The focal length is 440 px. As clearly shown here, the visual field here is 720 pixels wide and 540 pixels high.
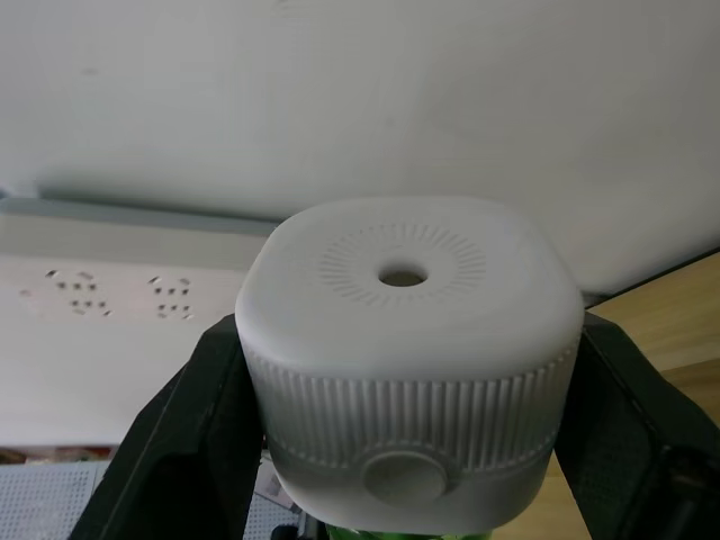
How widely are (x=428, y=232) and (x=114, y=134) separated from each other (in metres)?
0.132

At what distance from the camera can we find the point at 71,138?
0.159 m

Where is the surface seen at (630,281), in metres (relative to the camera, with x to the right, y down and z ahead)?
(0.187, 0.010, 0.301)

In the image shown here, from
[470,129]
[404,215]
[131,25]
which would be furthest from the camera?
[470,129]

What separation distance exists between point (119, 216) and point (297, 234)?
0.137m

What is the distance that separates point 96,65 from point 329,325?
0.411ft

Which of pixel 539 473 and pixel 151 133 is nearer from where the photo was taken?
pixel 539 473

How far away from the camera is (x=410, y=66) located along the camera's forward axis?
141mm

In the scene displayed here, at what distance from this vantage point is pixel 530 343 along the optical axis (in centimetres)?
6.1

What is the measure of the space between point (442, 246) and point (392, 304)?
2.0 cm

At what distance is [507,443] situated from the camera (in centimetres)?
6.6

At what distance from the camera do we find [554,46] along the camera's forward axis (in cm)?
13.6

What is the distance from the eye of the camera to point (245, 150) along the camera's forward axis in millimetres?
171

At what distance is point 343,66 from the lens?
14.0cm

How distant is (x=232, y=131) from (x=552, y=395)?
0.463 feet

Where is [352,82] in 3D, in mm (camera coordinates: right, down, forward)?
(-3, -62, 146)

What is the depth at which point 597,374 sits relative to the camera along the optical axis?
0.230 ft

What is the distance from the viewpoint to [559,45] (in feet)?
0.445

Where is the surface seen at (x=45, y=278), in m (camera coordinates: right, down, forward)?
(-0.141, 0.005, 0.192)

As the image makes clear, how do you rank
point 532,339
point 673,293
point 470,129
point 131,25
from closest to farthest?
1. point 532,339
2. point 131,25
3. point 470,129
4. point 673,293

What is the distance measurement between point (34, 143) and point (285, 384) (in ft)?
0.515

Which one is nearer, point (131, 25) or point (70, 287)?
point (131, 25)

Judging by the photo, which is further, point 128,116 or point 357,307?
point 128,116
